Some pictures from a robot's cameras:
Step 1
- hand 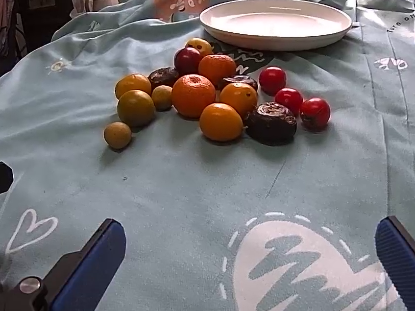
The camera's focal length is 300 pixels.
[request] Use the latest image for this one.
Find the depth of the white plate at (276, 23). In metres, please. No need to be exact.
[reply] 0.52
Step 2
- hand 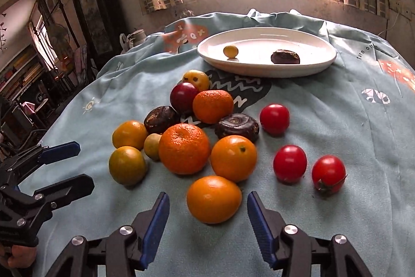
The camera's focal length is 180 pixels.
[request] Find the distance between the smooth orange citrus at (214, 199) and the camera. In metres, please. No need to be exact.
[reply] 0.11
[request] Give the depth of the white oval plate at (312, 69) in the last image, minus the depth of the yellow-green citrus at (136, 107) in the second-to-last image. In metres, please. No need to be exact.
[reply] -0.10
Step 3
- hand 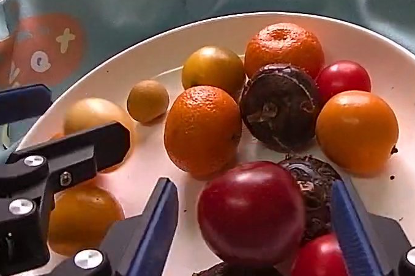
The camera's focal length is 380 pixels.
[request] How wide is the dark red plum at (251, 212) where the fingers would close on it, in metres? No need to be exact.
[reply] 0.04
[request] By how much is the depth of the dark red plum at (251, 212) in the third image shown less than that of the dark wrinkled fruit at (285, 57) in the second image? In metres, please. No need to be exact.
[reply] 0.11
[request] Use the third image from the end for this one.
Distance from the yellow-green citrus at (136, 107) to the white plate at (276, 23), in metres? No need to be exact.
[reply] 0.33
